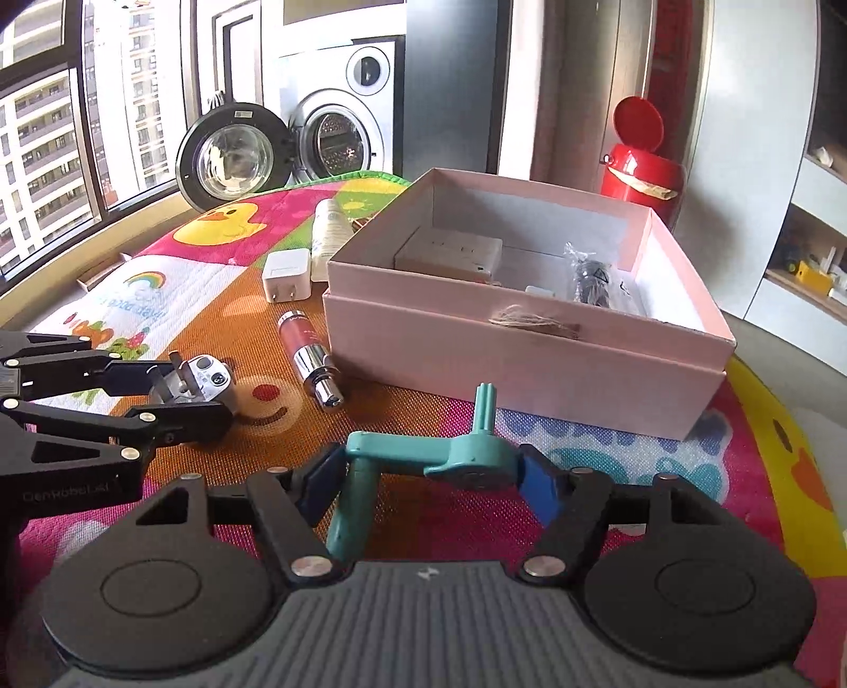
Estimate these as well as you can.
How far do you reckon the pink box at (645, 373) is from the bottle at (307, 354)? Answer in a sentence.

distance from the pink box at (645, 373) to the bottle at (307, 354) is roughly 16.4 cm

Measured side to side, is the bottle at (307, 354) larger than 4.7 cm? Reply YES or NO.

NO.

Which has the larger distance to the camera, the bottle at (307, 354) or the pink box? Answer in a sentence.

From the camera's viewpoint, the farther of the bottle at (307, 354) and the pink box is the bottle.

